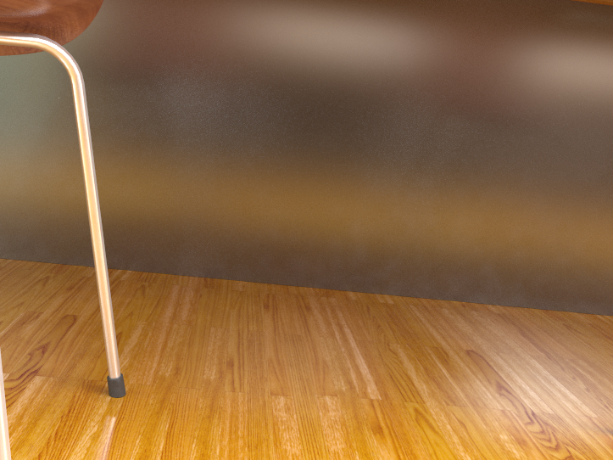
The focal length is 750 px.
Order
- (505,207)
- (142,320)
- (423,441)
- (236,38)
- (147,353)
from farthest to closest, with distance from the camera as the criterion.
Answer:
(505,207), (236,38), (142,320), (147,353), (423,441)

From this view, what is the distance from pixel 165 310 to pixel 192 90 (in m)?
0.40

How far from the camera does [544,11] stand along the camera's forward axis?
4.35ft

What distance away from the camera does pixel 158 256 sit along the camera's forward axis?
1.35m

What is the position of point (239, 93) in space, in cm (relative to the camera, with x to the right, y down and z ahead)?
(-12, -24, 131)

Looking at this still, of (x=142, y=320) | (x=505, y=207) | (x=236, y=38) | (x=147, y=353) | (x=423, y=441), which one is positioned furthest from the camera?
(x=505, y=207)

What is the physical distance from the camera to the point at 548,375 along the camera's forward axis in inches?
40.6

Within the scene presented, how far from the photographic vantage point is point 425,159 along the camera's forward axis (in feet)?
4.44

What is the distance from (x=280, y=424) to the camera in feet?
2.53

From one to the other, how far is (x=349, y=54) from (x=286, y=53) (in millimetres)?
109

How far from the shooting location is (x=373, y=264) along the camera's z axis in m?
1.38

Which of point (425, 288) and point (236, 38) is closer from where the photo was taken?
point (236, 38)

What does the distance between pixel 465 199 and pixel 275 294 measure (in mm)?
389

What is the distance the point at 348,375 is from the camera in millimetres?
939

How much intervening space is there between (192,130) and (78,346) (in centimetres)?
51

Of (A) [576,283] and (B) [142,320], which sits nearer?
(B) [142,320]

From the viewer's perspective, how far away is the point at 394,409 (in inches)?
33.3

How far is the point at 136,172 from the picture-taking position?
1318 millimetres

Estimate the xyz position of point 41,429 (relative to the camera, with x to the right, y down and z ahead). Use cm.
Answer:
(-25, 19, 70)

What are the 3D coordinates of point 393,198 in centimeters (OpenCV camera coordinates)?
(16, -6, 136)

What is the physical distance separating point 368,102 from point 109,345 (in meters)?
0.72

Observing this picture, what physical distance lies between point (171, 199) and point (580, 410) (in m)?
0.76

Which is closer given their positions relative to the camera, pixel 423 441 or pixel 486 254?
pixel 423 441
